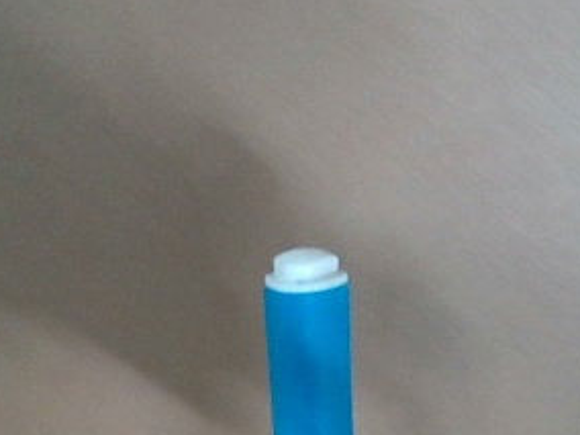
<question>How far into the scene is the blue marker near (309, 417), counting from the camera?</question>
<answer>The camera is 5.3 inches from the blue marker near (309, 417).</answer>
<question>Tell me the distance from the viewpoint to the spot at (221, 111).</question>
<answer>Roughly 7.5 inches.</answer>
<question>Which is nearer in depth, the spot at (92, 315) or the spot at (333, 405)?</question>
<answer>The spot at (333, 405), it seems.</answer>
<question>The spot at (148, 429) from the blue marker near (309, 417), distance?</question>
<answer>Close to 3.7 inches.</answer>
